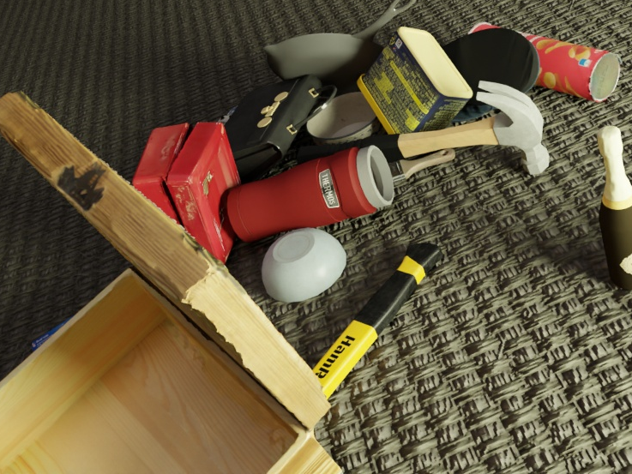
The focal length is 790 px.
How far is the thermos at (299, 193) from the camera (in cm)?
100.3
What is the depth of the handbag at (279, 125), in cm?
112.3
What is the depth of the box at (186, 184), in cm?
100.2
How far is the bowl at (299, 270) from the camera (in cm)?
94.6
